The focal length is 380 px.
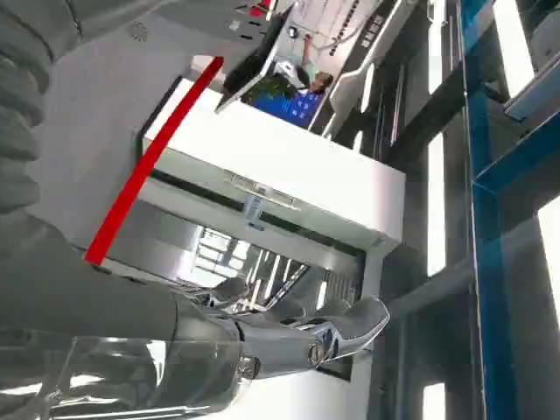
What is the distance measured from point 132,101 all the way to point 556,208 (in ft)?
9.892

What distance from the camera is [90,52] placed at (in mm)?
2244

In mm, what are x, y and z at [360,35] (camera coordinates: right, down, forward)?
(1442, -3102, 6689)

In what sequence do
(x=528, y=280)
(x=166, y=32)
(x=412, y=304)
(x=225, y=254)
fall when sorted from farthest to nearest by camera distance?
1. (x=225, y=254)
2. (x=412, y=304)
3. (x=528, y=280)
4. (x=166, y=32)

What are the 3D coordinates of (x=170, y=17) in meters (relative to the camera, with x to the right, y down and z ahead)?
(-0.406, -0.714, 1.423)

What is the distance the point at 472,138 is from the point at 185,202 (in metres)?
2.881

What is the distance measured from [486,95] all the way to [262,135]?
2103 millimetres

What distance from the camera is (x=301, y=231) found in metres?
4.212

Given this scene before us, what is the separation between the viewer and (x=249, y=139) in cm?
377.7

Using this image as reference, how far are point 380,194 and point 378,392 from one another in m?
1.912

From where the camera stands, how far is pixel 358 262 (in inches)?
164.56

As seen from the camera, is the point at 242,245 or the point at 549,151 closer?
the point at 549,151

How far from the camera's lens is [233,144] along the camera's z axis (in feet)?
12.041

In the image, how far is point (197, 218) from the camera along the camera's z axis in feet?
14.097

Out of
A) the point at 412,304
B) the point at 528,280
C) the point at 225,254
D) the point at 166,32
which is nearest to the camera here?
the point at 166,32

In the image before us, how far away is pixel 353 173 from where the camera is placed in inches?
158.08

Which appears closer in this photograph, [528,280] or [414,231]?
[528,280]

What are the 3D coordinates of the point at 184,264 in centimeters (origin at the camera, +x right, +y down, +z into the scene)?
(-105.8, 60.8, 425.0)

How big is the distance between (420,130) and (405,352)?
244.6 cm

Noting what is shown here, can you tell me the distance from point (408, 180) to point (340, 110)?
3317 mm

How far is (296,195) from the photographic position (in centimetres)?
361.6

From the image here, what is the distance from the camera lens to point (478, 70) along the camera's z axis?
3.400 metres

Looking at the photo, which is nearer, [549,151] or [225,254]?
[549,151]
